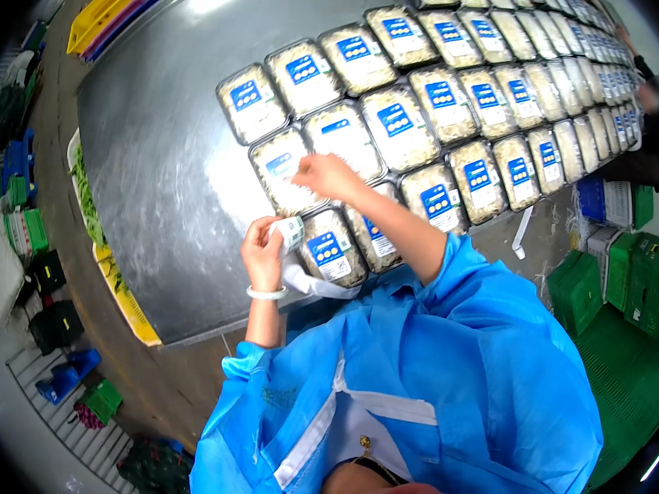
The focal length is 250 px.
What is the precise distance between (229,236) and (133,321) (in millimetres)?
866

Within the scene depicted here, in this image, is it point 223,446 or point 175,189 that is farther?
point 175,189

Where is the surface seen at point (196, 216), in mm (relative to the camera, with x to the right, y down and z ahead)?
(-340, -78, 581)

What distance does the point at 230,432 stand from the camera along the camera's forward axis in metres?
0.198

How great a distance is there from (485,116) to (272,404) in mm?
641

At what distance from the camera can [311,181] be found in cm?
37.8

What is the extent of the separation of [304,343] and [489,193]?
493mm

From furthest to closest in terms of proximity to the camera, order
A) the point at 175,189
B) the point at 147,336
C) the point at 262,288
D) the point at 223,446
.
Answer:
the point at 147,336
the point at 175,189
the point at 262,288
the point at 223,446

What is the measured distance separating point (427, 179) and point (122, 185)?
0.820 metres

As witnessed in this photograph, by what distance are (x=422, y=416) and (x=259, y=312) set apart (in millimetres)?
317

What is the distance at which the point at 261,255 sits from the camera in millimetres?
393

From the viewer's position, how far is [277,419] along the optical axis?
0.204m

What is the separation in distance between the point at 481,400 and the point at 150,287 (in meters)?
0.826

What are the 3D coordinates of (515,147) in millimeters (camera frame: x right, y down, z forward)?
(447, -243, 455)

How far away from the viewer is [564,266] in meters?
1.221

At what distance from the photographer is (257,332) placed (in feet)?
1.290

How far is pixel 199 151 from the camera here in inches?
21.05

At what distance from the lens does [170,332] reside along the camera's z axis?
665 millimetres

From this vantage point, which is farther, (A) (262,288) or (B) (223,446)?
(A) (262,288)

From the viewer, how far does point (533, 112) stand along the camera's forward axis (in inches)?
16.11

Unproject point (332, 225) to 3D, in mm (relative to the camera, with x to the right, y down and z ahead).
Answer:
(5, -44, 514)

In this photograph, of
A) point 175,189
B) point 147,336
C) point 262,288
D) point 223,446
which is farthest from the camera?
point 147,336
